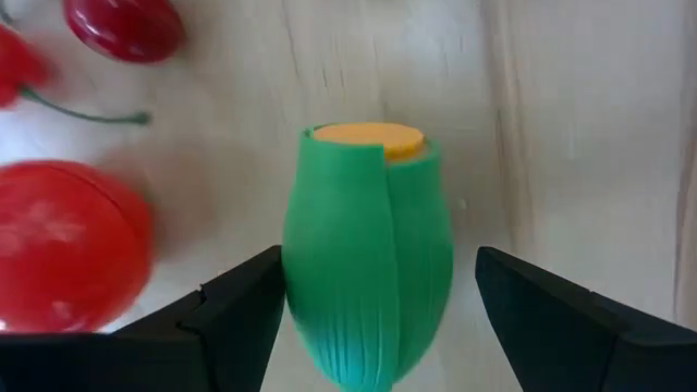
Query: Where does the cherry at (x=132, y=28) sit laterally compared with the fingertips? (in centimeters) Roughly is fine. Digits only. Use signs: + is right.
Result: -7
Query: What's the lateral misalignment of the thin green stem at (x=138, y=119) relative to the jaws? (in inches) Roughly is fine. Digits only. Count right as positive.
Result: -3
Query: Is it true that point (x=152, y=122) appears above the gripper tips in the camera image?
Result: yes
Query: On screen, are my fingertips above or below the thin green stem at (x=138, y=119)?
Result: below
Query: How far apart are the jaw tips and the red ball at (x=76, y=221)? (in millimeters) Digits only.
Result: 87
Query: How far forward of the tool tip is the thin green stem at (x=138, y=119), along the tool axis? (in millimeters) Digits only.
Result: 21
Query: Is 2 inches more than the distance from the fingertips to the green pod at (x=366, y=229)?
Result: yes
